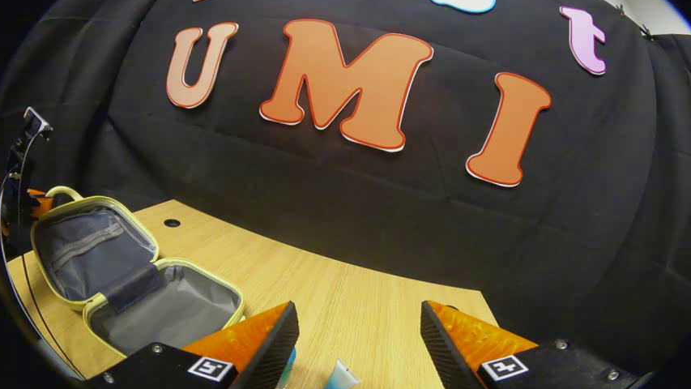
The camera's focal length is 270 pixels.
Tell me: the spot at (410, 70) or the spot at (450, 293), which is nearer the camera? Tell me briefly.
That would be the spot at (410, 70).
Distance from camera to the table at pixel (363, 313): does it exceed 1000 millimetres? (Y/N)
N
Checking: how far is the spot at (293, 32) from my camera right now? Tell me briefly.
Close to 523 millimetres.
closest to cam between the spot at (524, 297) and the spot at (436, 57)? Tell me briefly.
The spot at (436, 57) is nearer.
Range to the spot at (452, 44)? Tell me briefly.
The depth is 470 millimetres.
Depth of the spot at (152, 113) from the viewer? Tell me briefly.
Roughly 694 millimetres from the viewpoint.
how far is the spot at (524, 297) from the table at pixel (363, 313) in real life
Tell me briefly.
That's roughly 534 millimetres.
